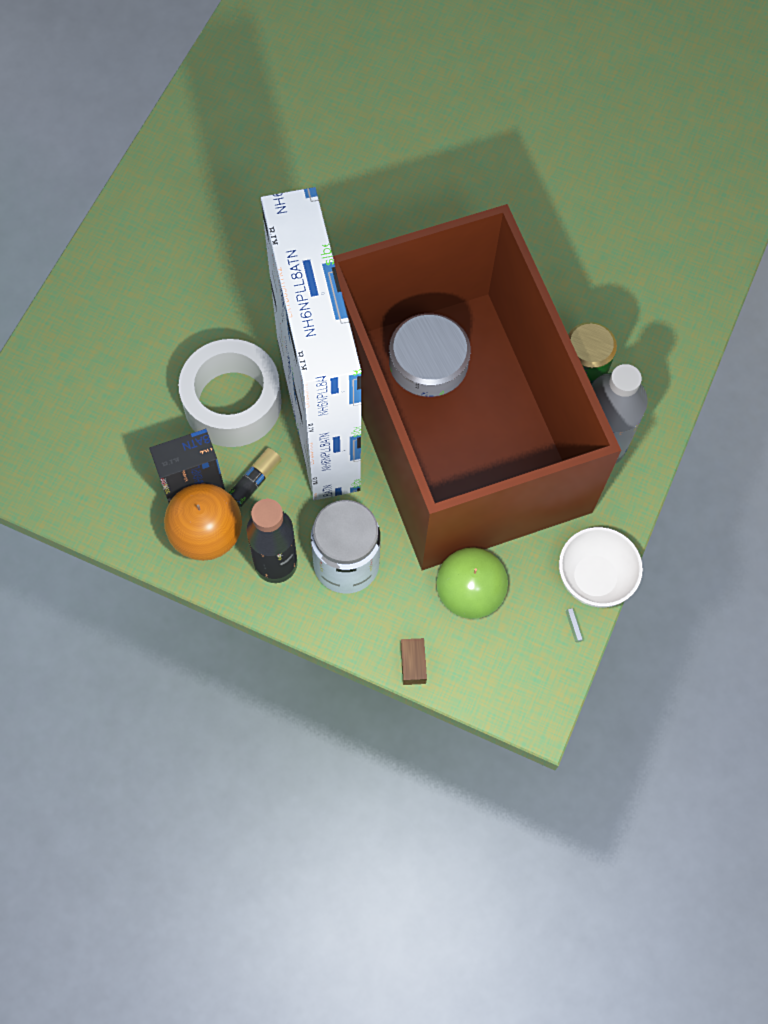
Is the box near (314, 342) more remote from the camera than the bowl near (600, 567)? Answer: No.
camera to the can near (429, 355) distance pls
Tell me briefly. Answer: About 1.38 m from the camera.
whether pixel (689, 689) is farther from the viewer than pixel (166, 443) Answer: Yes.
